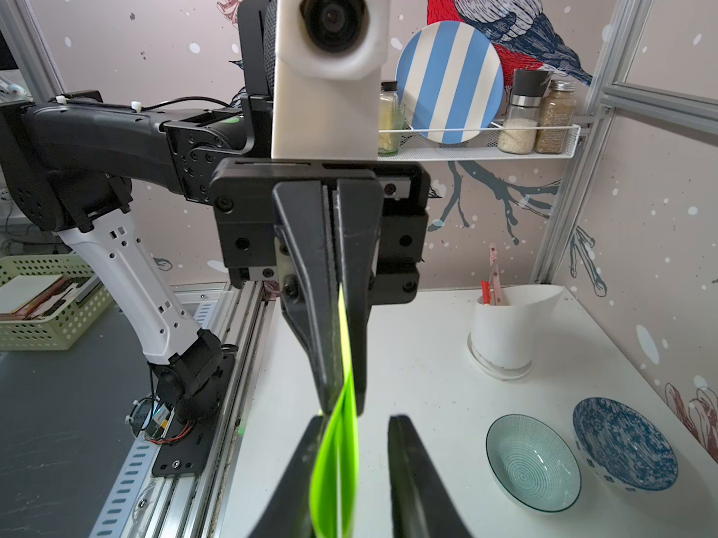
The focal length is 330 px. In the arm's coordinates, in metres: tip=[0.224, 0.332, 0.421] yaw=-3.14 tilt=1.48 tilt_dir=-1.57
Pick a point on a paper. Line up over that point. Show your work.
Paper: pixel (332, 459)
Going straight down, the gripper lands at: (359, 430)
Error right in the image ~ -0.007 m
Error up in the image ~ -0.018 m
Image right, in the arm's axes = (cos(yaw), sin(yaw)) = (cos(-3.14), sin(-3.14)) = (-1.000, -0.002)
Image up, in the arm's axes = (-sin(yaw), cos(yaw)) = (0.002, -1.000)
Move = error right * image right + error up * image up = -0.007 * (-1.000, -0.002) + (-0.018) * (0.002, -1.000) = (0.007, 0.018) m
New position = tip + move = (0.224, 0.332) + (0.007, 0.018) = (0.231, 0.350) m
Length of the move = sqrt(0.007**2 + 0.018**2) = 0.019 m
Lined up before moving (within 0.02 m)? 0.019 < 0.02, so yes
